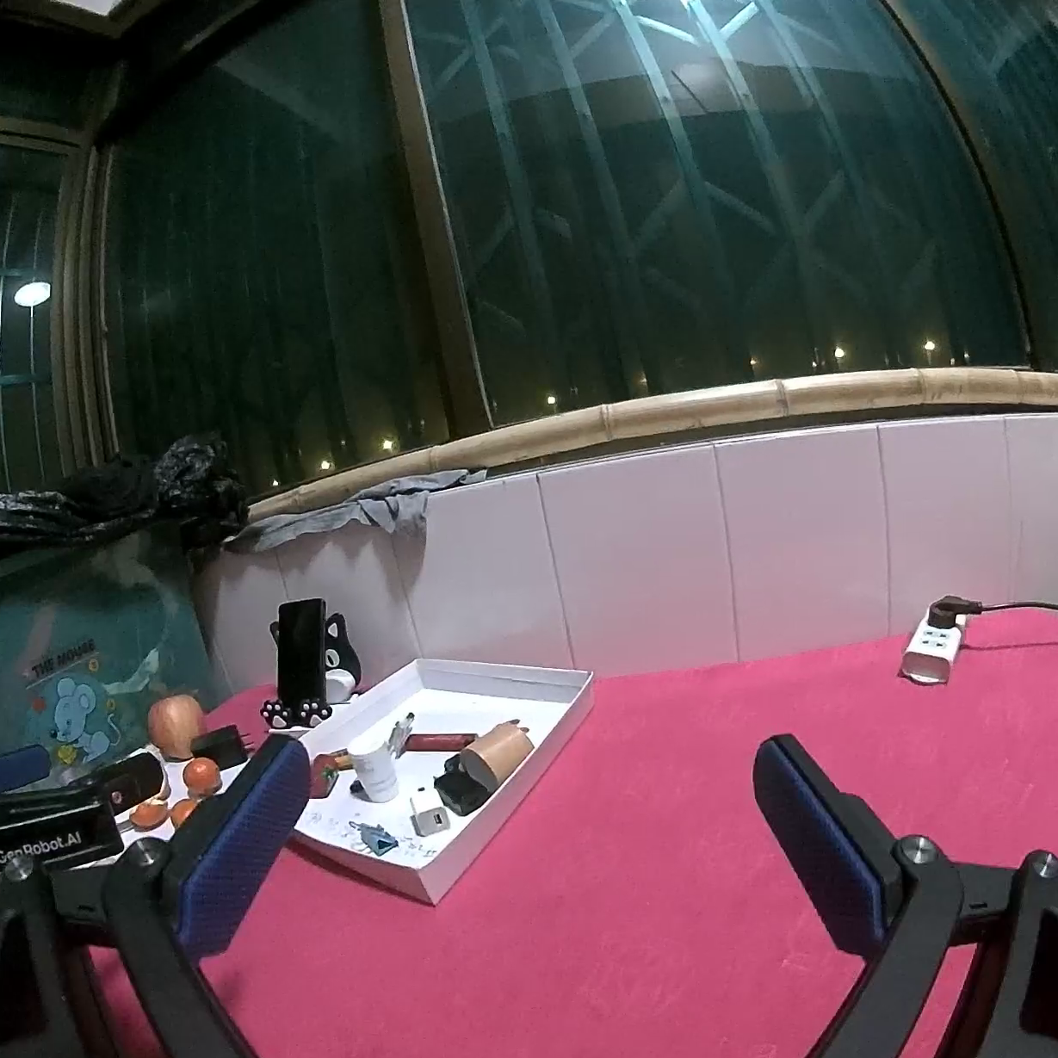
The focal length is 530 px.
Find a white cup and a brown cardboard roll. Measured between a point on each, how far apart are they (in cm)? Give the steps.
White cup: pixel (375, 771), depth: about 43.6 cm
Brown cardboard roll: pixel (491, 759), depth: about 41.9 cm
Gap across the image: about 10.7 cm
Depth gap = 43.6 - 41.9 = 1.7 cm
Distance = sqrt(gap across the image^2 + depth gap^2) = sqrt(10.7^2 + 1.7^2) = 10.8 cm
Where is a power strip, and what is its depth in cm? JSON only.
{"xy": [931, 654], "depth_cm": 40.6}
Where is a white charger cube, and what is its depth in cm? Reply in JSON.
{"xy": [429, 810], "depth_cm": 39.0}
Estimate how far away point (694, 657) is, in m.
0.588
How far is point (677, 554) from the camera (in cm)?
56.4
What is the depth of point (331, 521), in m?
0.650
